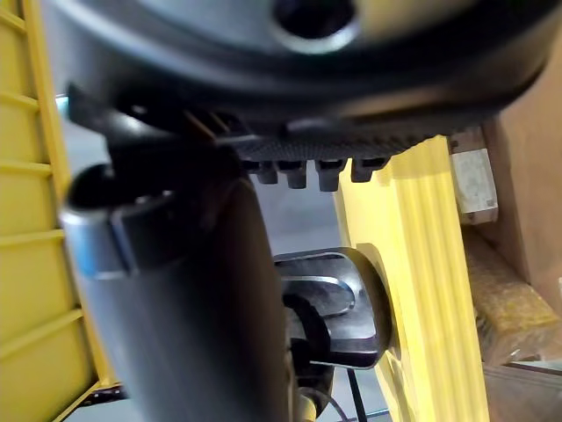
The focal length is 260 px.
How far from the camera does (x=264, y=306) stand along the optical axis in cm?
6.4

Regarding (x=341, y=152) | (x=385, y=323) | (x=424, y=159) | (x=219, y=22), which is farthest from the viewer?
(x=385, y=323)

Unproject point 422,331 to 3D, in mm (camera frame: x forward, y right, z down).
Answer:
(191, 97, 81)

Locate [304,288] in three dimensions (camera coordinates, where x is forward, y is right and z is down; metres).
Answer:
(0.285, 0.019, 0.076)

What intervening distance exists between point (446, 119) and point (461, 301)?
0.17 m

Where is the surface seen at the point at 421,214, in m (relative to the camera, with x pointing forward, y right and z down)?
(0.178, 0.090, -0.002)

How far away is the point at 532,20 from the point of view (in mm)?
46

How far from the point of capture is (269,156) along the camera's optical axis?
0.268ft

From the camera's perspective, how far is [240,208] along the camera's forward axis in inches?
2.47

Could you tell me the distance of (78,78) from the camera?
0.168 ft

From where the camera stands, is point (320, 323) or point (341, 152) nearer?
point (341, 152)

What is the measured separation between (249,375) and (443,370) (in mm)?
197

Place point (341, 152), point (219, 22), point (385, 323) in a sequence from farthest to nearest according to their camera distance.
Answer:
point (385, 323) → point (341, 152) → point (219, 22)

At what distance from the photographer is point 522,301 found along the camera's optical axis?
0.36m

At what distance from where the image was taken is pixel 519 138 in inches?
14.36

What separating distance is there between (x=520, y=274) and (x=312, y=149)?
474mm

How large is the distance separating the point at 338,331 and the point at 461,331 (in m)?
0.12

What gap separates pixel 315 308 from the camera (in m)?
0.28

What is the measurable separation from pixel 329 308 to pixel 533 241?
320 millimetres

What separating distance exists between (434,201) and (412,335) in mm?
102

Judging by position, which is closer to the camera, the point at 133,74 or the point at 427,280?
the point at 133,74

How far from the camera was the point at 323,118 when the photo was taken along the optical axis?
0.184 ft

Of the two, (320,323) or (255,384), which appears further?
(320,323)
